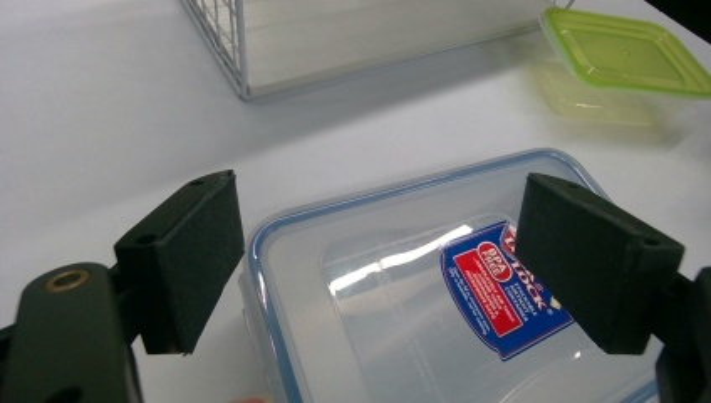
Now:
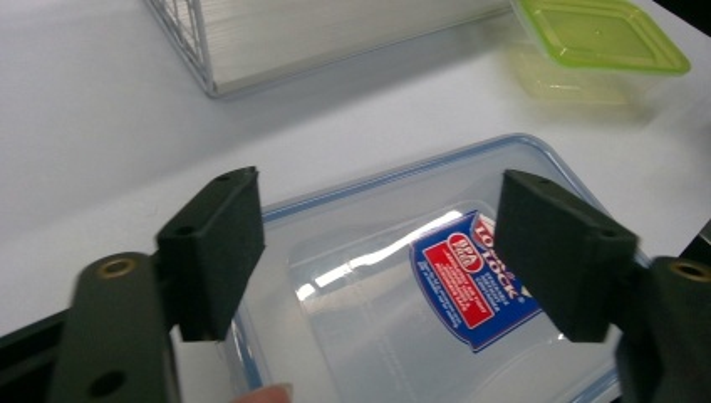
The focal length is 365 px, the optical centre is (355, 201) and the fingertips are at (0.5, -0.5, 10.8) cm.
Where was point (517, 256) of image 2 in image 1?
[543, 262]
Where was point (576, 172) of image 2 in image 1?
[604, 189]
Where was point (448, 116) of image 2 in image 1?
[474, 129]
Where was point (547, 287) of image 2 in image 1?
[580, 297]
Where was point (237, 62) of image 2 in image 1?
[271, 67]
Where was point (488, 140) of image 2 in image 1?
[516, 153]
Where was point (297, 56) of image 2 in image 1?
[329, 64]
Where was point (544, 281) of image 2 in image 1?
[576, 290]
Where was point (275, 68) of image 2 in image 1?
[308, 74]
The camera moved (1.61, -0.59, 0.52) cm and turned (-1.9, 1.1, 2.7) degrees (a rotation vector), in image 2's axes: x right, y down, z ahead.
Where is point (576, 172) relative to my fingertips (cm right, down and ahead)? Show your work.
Same point in image 1: (604, 189)
Lens distortion: small, but the point shifts too little to triangulate reliably
Depth ≈ 30.2 cm
Right of the camera ≈ 18.4 cm
Down from the camera ≈ -2.5 cm
From the fingertips = (right, down, depth) - fingertips = (18.4, -2.5, 30.2) - (0.5, -0.5, 10.8) = (17.9, -2.0, 19.4) cm
Would closing now pinch that exact spot? no
